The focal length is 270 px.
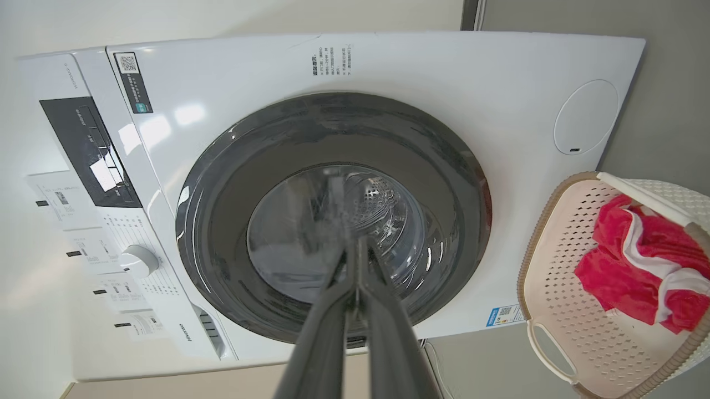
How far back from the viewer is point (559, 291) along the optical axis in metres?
0.521

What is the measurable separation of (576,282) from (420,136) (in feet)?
1.430

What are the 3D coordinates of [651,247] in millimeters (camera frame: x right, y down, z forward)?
(381, 35, 340)

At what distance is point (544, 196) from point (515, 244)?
0.110 m

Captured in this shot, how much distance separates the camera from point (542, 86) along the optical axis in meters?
0.402

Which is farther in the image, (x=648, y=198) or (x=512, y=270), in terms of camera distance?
(x=512, y=270)

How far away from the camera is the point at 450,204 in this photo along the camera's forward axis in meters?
0.444

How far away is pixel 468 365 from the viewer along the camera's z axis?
1110mm

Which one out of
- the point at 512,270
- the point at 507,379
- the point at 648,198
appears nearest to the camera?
the point at 648,198

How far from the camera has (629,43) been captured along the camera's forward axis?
1.287 ft

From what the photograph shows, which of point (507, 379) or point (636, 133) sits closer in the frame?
point (636, 133)

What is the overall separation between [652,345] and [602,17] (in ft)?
1.845

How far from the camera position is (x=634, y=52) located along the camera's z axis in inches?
15.81

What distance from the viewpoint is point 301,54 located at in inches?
13.16

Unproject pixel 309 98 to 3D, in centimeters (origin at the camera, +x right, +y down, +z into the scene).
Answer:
(-5.5, -14.3, 32.2)

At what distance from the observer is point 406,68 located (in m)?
0.359

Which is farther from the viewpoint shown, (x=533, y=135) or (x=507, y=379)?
(x=507, y=379)

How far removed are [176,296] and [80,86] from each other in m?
0.369

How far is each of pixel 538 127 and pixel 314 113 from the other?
1.175 ft

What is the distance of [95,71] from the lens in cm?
32.0

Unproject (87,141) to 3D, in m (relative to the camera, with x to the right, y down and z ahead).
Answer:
(-0.377, -0.112, 0.371)

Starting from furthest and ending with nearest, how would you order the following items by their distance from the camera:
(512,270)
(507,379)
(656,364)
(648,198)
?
(507,379) > (512,270) > (656,364) > (648,198)

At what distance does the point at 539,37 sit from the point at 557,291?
17.32 inches
